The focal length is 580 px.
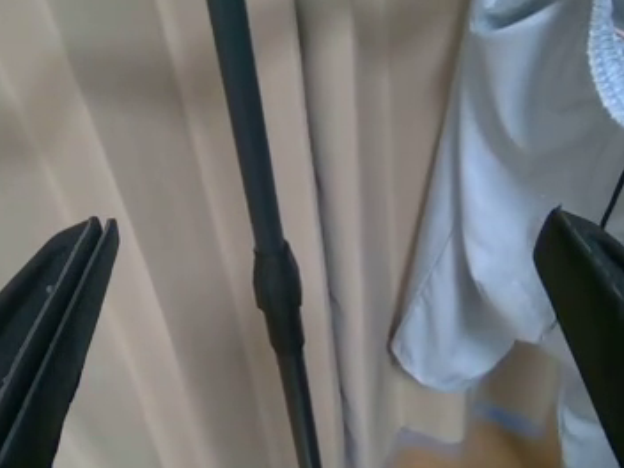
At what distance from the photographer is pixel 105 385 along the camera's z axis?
2.477 ft

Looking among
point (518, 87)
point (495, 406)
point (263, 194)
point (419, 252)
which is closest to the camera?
point (263, 194)

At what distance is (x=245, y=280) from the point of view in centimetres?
75.1

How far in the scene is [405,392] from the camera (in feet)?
3.283

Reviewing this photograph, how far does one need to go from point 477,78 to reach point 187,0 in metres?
0.317

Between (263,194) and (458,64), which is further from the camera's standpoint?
(458,64)

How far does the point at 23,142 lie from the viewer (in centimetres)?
54.1

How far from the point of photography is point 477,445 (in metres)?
1.165

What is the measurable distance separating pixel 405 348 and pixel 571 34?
493mm

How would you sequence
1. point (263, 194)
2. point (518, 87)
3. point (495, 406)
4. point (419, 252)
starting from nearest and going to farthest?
point (263, 194)
point (518, 87)
point (419, 252)
point (495, 406)

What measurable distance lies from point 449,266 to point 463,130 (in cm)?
19.0

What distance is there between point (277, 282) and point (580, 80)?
347 millimetres

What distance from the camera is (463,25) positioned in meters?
0.627

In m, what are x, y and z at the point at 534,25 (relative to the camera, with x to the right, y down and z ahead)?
(0.210, -0.198, 0.564)

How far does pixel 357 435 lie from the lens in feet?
3.337

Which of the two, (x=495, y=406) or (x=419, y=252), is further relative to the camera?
(x=495, y=406)

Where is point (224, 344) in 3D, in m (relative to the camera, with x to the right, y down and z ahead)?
(-0.128, 0.159, 0.804)

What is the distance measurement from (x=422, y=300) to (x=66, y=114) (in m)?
0.520

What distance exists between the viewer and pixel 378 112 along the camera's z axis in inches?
25.63

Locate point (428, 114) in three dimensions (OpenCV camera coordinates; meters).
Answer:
(0.132, -0.138, 0.680)

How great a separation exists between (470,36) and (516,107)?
0.288ft

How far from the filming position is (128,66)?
1.767 ft

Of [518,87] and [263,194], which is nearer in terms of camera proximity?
[263,194]
